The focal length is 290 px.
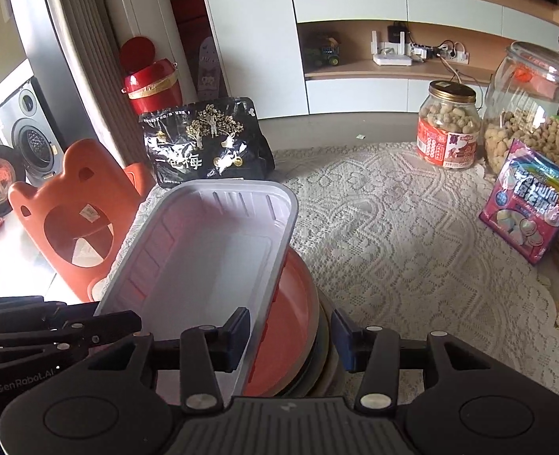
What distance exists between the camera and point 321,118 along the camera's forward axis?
1.61 metres

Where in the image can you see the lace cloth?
(404, 246)

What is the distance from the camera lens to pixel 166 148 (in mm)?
502

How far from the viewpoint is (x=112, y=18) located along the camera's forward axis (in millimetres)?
1127

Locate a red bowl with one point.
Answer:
(292, 314)

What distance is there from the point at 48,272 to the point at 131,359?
4.902ft

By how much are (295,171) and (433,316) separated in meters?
0.34

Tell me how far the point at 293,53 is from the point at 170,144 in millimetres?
1219

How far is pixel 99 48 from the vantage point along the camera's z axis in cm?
110.1

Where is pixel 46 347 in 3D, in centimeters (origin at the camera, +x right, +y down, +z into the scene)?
(-11.5, 5.6, 10.2)

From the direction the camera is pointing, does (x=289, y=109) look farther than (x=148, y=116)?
Yes

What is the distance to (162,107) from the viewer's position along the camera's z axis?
1.28 meters

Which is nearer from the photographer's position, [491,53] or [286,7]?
[286,7]

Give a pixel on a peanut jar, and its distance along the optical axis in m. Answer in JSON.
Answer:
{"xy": [447, 124], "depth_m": 0.423}

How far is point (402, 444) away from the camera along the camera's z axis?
0.132 feet

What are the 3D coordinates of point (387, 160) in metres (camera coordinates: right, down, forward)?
(0.198, -0.125, 0.514)

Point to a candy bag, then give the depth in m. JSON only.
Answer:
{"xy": [531, 199], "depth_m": 0.296}

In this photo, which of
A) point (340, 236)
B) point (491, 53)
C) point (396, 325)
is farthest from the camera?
point (491, 53)

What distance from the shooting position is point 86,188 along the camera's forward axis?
0.56 meters

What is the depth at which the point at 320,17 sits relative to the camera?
123.3 cm

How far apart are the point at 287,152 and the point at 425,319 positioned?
41.4 centimetres
